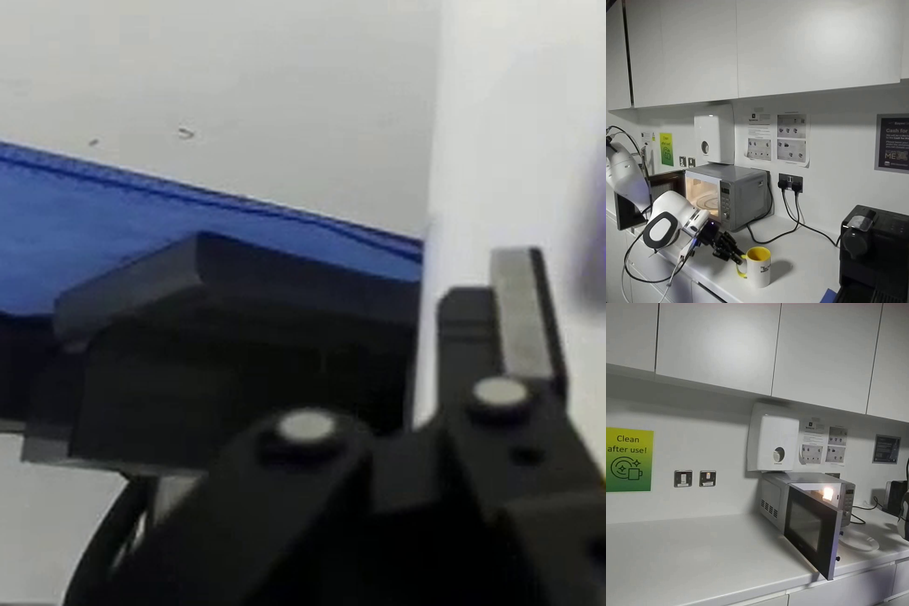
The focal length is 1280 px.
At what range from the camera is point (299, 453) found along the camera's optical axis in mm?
119

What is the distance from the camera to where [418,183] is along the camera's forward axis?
14.91 inches

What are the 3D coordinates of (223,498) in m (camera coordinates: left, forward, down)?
(0.007, 0.113, 0.017)

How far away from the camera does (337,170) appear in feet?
1.226

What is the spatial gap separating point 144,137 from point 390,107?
7.9 cm

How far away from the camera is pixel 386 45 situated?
278 millimetres

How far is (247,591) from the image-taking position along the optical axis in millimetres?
101

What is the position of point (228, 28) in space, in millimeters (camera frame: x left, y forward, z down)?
(16, 278, -60)

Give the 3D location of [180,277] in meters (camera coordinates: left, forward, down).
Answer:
(0.043, 0.464, -0.010)

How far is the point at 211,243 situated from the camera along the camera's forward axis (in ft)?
1.489

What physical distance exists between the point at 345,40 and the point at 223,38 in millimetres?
28

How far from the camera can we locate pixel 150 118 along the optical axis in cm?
34.4

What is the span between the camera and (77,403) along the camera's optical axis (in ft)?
1.758

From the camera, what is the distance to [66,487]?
3.860ft
